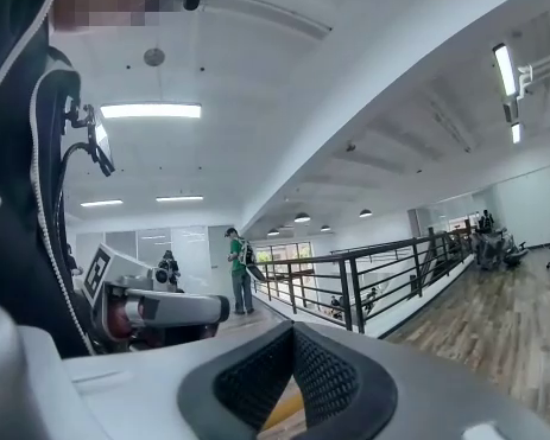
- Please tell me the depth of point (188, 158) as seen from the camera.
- around 410.7 centimetres
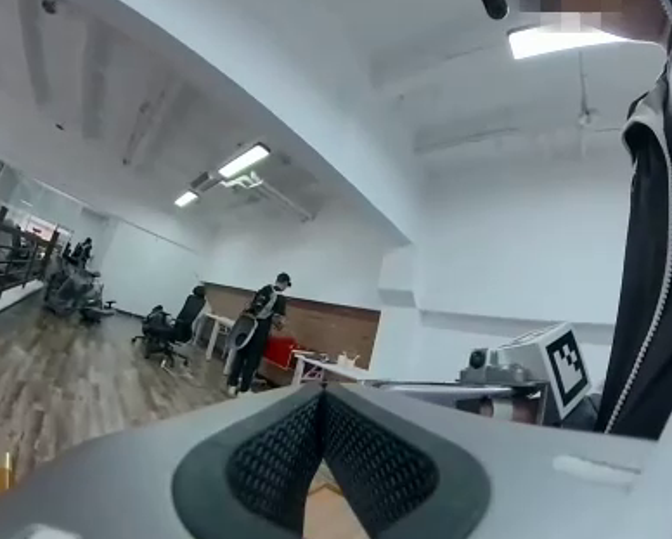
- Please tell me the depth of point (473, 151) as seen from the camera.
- around 249.5 centimetres
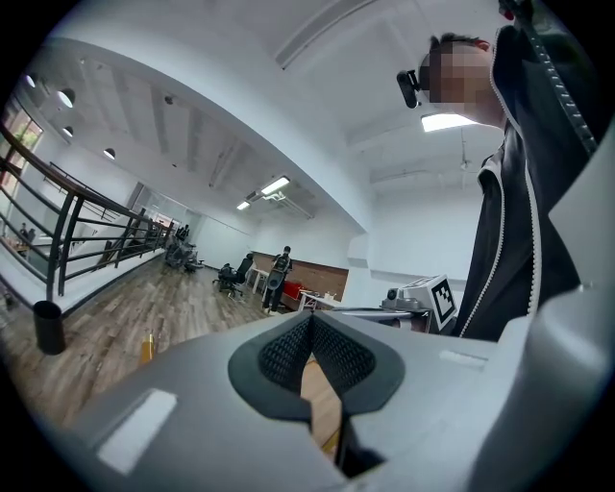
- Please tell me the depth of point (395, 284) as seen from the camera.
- around 216.3 centimetres
